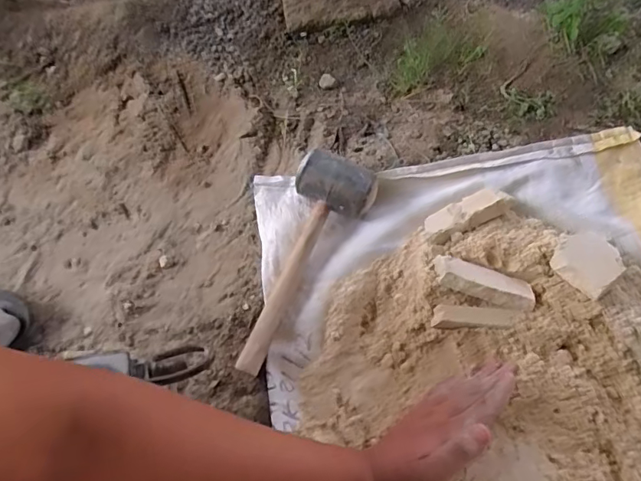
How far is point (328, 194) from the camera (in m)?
0.538
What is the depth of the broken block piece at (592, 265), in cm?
52.0
